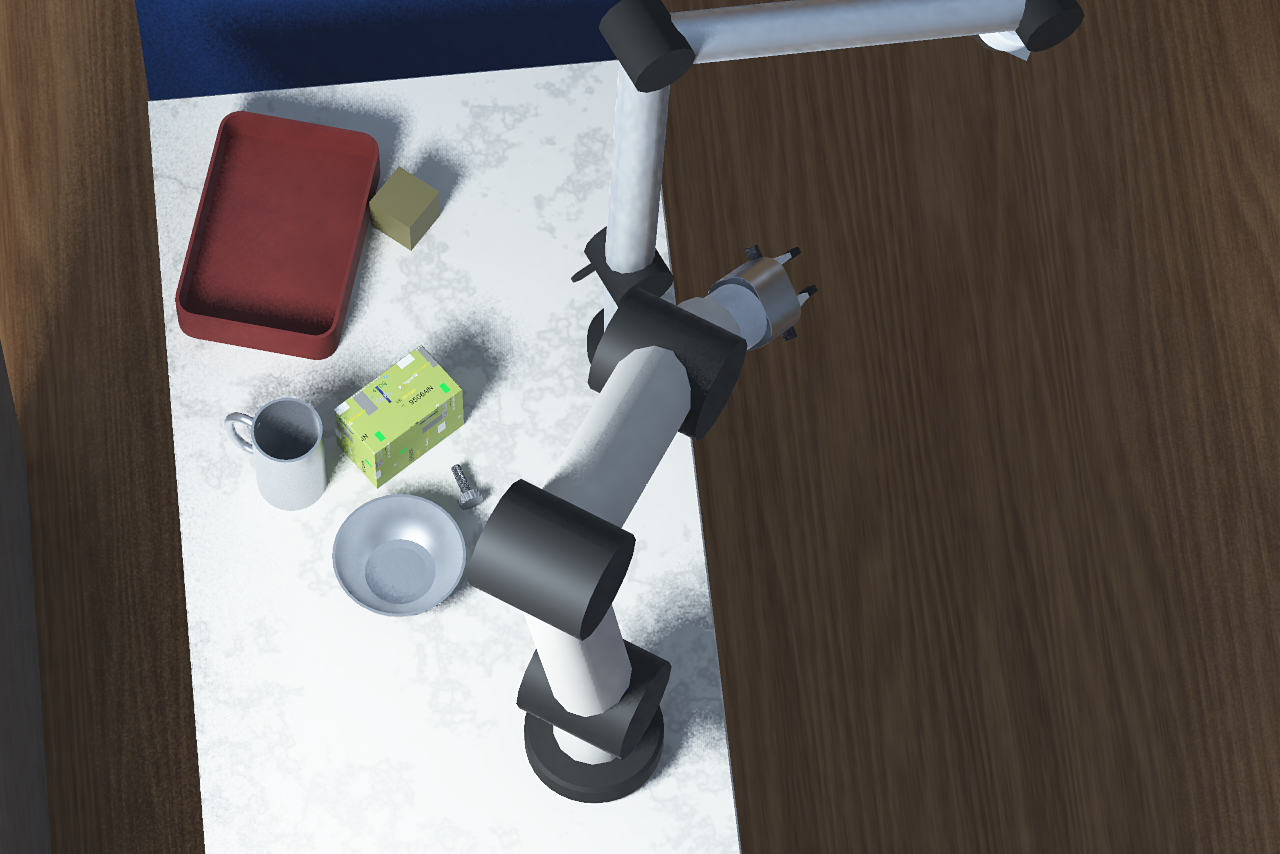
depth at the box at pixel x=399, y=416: 5.6 m.
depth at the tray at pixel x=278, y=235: 5.8 m.
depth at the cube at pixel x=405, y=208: 5.7 m.
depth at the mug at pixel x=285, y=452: 5.7 m.
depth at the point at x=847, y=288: 6.7 m.
